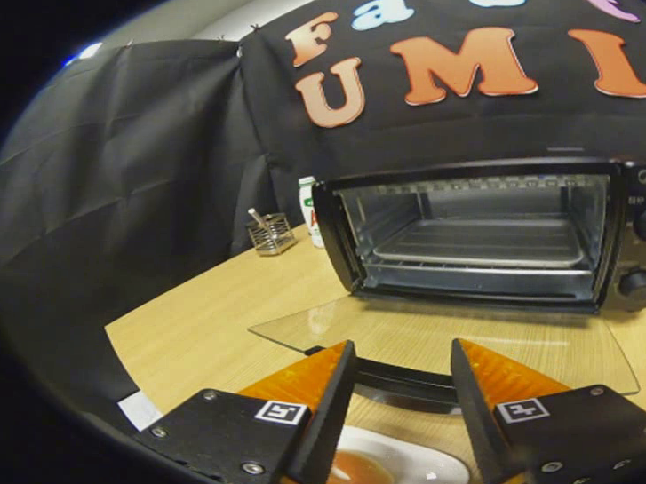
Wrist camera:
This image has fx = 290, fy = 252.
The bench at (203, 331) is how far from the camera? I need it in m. 0.453
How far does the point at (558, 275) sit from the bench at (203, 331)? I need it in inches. 20.5
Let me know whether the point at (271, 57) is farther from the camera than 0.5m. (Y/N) Y
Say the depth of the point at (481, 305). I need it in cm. 26.5
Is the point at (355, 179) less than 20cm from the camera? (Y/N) N
